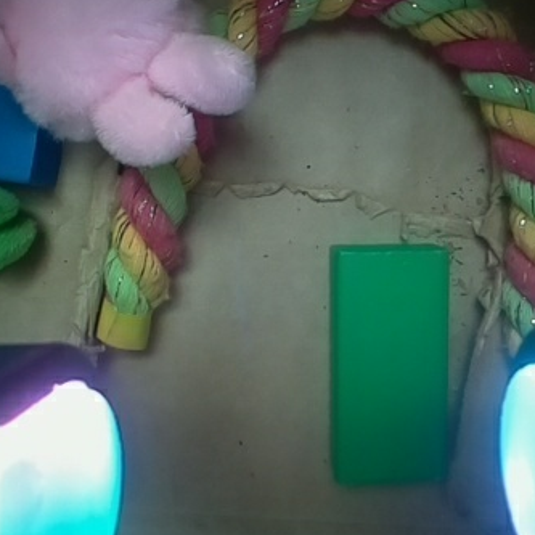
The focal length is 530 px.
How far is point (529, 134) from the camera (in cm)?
13.4
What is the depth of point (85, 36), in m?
0.107
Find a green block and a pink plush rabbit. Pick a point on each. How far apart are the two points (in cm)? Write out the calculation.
Green block: at (389, 288), depth ≈ 14.1 cm
Pink plush rabbit: at (68, 15), depth ≈ 10.7 cm
Difference across the image ≈ 9.5 cm
Depth difference = 14.1 - 10.7 = 3.4 cm
Straight-line distance = √(difference across the image² + depth difference²) = √(9.5² + 3.4²) = 10.1 cm
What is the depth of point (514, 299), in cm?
14.1
